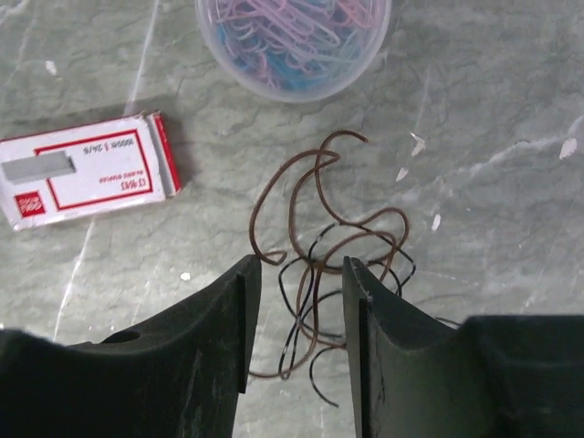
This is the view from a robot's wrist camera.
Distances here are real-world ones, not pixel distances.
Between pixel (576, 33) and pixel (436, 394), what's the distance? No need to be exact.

roughly 20cm

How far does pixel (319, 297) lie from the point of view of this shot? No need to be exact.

roughly 21cm

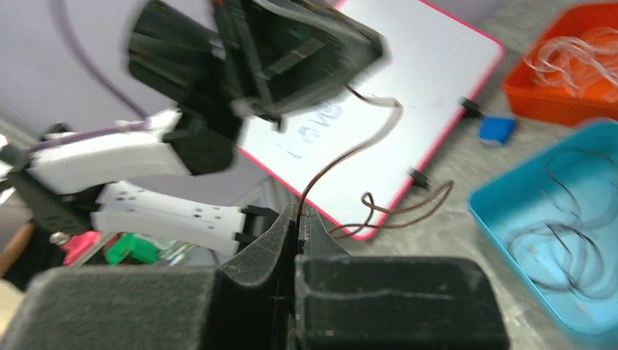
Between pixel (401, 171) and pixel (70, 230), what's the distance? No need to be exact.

roughly 49cm

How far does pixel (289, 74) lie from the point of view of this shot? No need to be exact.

roughly 19cm

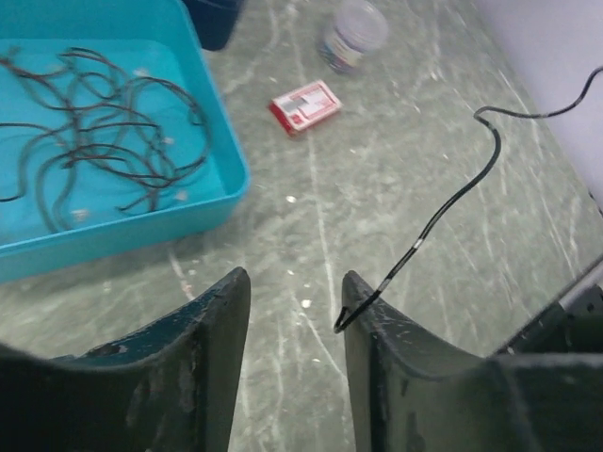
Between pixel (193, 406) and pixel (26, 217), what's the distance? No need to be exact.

roughly 26cm

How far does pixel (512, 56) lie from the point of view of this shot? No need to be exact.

roughly 68cm

